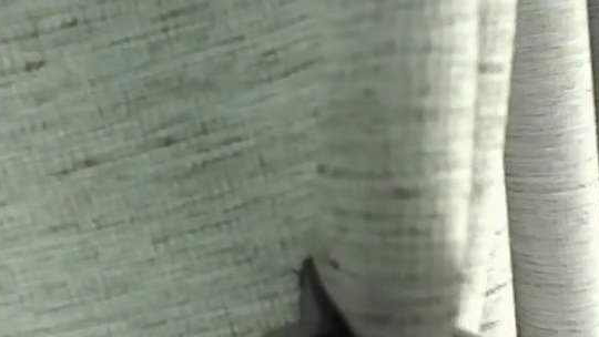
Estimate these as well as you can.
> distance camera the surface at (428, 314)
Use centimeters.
13.0
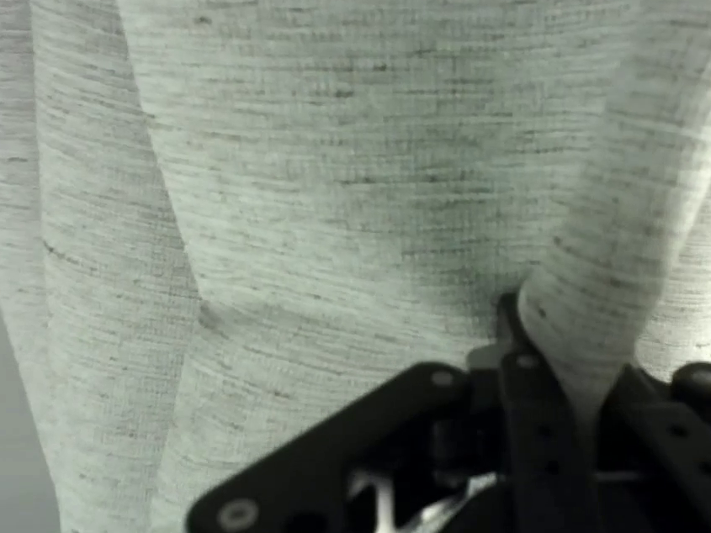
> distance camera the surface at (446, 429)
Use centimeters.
11.7
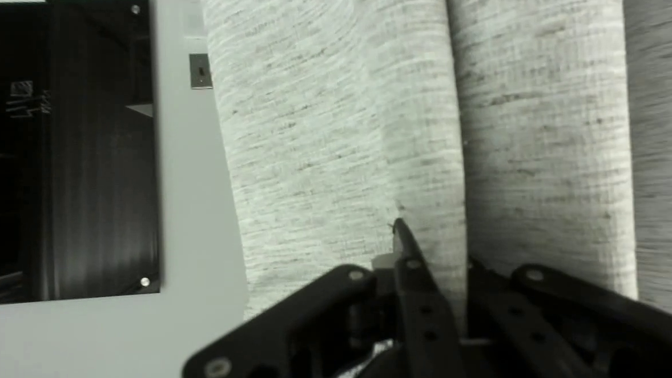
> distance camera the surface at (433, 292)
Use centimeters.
10.8
